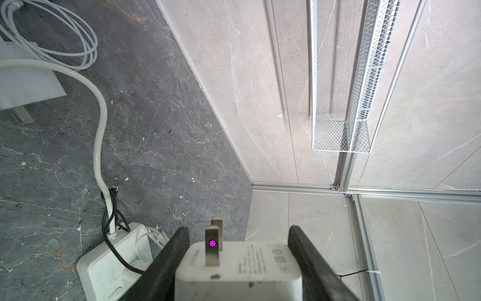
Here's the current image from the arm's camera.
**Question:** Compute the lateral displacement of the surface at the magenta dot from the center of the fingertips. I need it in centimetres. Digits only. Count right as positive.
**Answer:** -1.2

